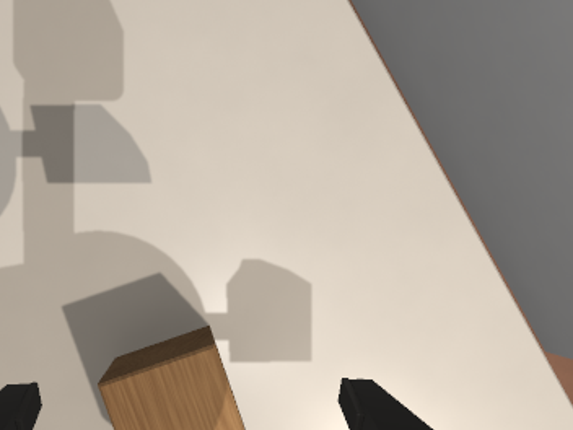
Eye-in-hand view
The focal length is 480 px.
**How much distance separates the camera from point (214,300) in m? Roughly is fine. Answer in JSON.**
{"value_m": 0.25}

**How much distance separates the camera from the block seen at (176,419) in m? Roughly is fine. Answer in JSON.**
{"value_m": 0.19}

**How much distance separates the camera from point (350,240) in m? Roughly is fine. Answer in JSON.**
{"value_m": 0.27}

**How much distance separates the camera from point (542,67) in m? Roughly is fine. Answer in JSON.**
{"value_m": 0.66}

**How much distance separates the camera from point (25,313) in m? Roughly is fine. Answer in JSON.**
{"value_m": 0.23}

